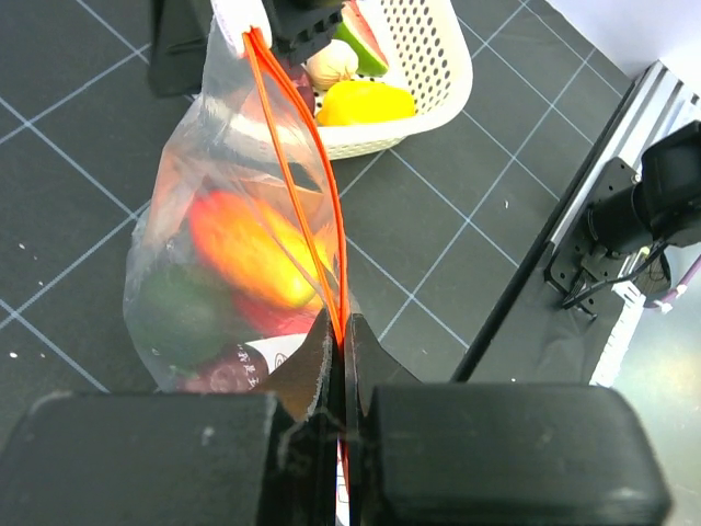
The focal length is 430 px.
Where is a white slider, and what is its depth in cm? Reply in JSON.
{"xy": [237, 16], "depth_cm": 10.0}
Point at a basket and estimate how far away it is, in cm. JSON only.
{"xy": [432, 55], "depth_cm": 40.0}
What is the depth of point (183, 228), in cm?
17.5
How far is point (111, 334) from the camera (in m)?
0.31
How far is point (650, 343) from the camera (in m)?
0.45
